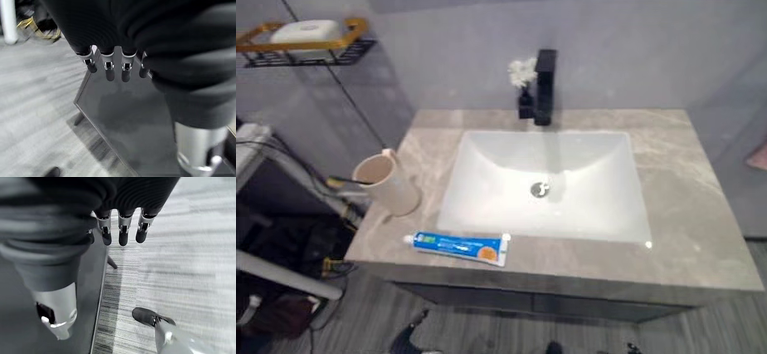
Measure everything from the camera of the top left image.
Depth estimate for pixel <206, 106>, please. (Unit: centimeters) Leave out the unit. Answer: 5.5
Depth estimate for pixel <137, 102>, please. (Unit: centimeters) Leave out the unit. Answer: 29.6
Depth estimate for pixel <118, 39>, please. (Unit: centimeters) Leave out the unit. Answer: 7.1
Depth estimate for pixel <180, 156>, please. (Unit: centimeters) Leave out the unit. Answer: 9.0
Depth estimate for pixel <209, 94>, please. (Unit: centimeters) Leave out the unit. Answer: 5.1
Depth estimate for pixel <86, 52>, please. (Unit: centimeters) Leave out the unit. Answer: 11.5
